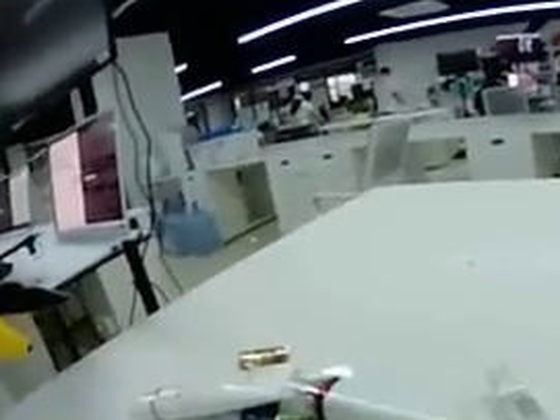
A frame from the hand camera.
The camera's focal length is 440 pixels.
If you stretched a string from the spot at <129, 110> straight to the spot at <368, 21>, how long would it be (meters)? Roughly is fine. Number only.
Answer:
3.2
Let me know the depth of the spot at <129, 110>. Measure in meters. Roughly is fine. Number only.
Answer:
4.4
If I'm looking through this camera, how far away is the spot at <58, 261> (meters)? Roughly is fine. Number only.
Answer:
0.8
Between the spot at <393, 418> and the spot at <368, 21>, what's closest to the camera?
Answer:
spot at <393, 418>
